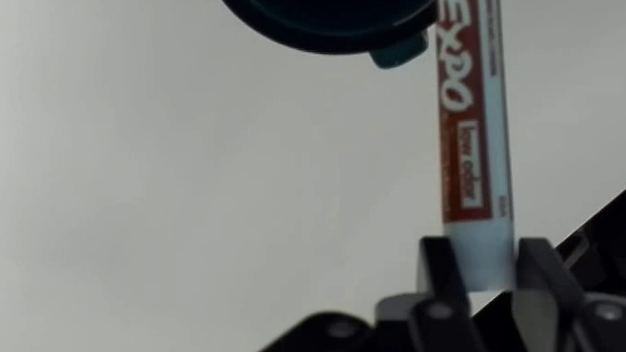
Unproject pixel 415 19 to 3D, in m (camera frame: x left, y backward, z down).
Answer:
(-0.041, -0.271, -0.062)

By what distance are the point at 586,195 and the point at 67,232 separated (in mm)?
384

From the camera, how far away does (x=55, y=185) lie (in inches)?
18.38

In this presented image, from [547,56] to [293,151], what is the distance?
6.71 inches

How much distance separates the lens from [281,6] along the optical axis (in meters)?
0.268

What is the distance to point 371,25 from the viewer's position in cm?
27.4

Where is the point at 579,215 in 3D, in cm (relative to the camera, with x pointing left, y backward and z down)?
(-20.9, -52.0, 3.1)

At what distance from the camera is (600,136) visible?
1.497ft

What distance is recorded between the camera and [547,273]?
140 mm

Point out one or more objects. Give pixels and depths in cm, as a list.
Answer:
- marker [471, 78]: 17.4 cm

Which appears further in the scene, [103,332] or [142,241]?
[103,332]

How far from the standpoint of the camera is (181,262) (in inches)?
21.21

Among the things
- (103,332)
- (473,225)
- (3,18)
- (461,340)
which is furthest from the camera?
(103,332)

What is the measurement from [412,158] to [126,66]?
0.192 metres

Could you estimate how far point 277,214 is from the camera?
502 mm

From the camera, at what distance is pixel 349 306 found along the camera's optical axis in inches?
23.65

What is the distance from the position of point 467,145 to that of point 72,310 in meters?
0.492

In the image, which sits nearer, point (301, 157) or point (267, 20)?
point (267, 20)
